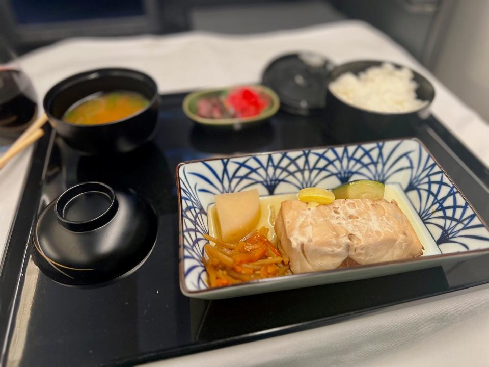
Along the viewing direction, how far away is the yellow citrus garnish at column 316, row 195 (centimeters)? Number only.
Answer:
36.6
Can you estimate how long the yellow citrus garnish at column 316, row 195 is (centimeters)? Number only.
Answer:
2.8
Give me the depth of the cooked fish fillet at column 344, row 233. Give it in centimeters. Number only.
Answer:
33.8
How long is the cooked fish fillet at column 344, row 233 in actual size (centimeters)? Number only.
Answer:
10.1
